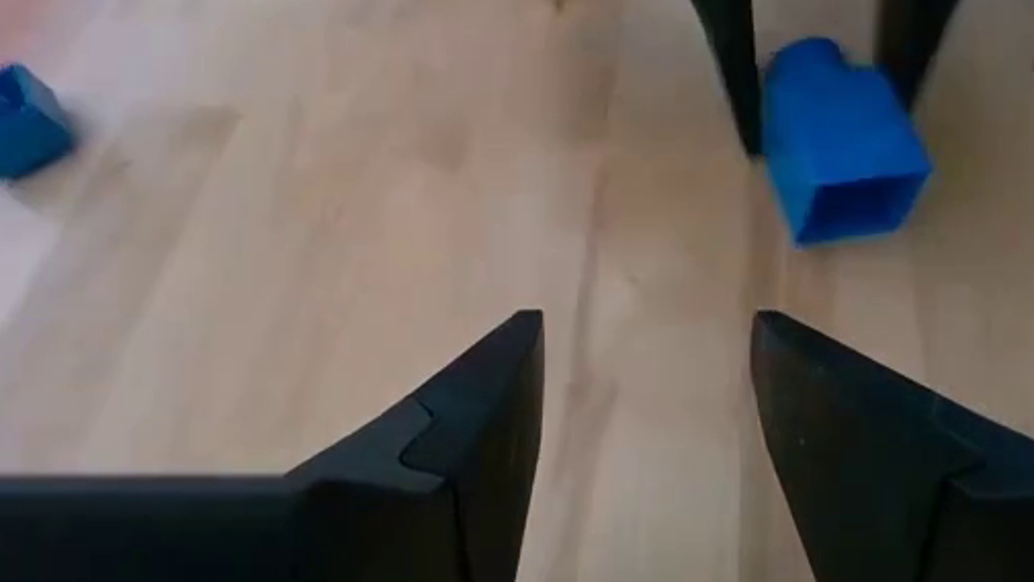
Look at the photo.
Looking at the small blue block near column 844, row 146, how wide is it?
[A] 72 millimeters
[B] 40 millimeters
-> [B]
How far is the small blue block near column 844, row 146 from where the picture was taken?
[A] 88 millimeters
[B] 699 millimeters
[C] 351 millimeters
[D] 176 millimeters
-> [D]
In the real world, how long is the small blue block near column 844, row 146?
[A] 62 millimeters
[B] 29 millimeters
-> [A]
